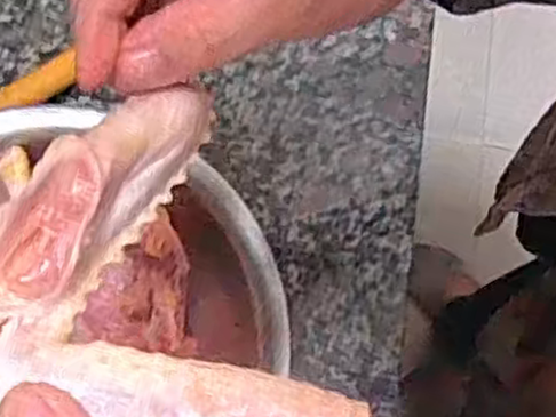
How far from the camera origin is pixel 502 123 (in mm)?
1360

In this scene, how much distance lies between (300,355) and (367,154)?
14.4 centimetres

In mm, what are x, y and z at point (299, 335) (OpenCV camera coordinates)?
(14, 83, 562)

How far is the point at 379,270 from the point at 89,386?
1.150ft

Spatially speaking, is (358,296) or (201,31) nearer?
(201,31)

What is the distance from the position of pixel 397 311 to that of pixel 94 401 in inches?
13.78

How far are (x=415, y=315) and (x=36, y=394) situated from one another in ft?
3.699

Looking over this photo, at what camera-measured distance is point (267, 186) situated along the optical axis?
22.89 inches

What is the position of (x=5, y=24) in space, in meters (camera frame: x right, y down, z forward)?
(-0.198, -0.133, 0.604)

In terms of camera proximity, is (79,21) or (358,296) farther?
(358,296)

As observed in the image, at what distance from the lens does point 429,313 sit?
1.303 metres

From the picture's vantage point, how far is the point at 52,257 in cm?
23.0

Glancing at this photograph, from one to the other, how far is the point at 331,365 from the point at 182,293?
0.368 feet

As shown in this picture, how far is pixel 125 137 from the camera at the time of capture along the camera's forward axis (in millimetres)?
242

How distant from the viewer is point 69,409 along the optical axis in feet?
0.776

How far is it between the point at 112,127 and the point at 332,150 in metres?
0.360

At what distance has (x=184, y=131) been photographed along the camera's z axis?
256 millimetres

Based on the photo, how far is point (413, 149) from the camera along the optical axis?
1.940ft

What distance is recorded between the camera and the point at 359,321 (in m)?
0.563

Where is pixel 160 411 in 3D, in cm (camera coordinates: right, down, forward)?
(-3.2, 5.6, 23.6)
